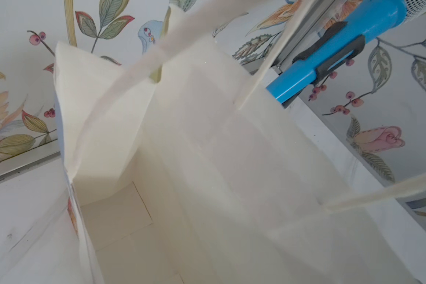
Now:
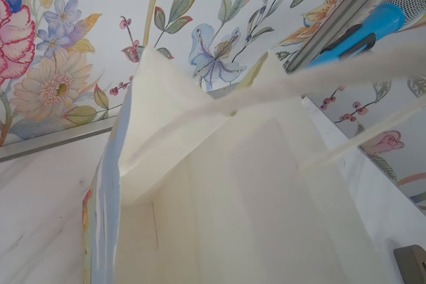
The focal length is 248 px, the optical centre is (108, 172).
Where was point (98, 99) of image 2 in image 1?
[31, 125]
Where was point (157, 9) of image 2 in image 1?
[79, 14]
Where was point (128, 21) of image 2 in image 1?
[41, 35]
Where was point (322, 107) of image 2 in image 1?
[311, 97]
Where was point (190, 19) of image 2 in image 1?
[131, 18]
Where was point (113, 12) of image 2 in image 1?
[15, 28]
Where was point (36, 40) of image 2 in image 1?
out of view
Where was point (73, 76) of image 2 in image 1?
out of view
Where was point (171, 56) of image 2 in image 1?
[117, 63]
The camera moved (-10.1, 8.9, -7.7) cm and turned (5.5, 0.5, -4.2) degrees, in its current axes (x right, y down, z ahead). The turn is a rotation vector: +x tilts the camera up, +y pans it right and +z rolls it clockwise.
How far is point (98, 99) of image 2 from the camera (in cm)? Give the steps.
Match in image 1: (31, 125)
Lens distortion: small, but non-square pixels can throw off triangulation
Depth ≈ 47.0 cm
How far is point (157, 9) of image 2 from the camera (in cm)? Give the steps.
Match in image 1: (79, 14)
Lens distortion: small, but non-square pixels can throw off triangulation
Depth ≈ 38.3 cm
